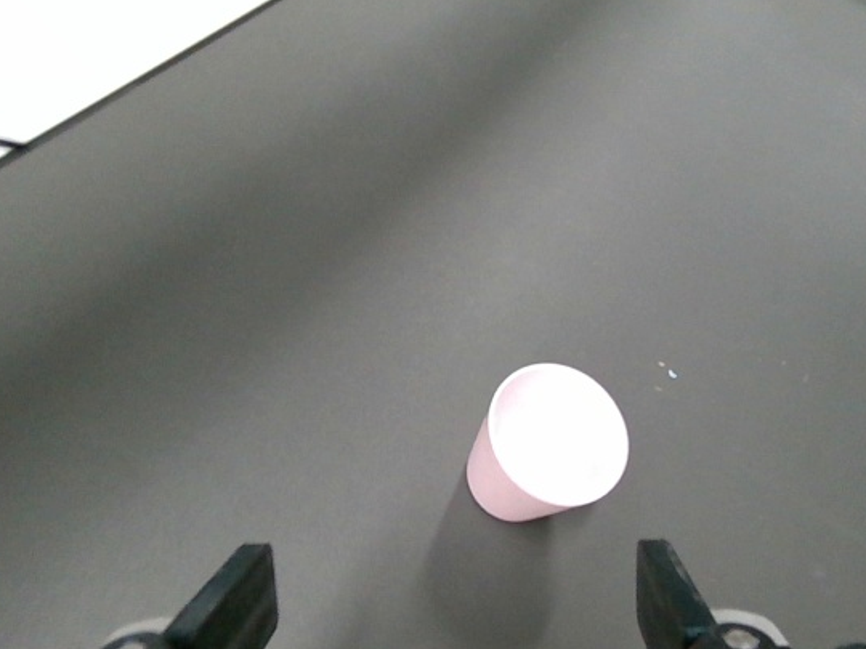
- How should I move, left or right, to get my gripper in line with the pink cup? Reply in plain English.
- Should be right.
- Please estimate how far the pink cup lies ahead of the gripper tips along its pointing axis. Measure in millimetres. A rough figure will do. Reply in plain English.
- About 201 mm.
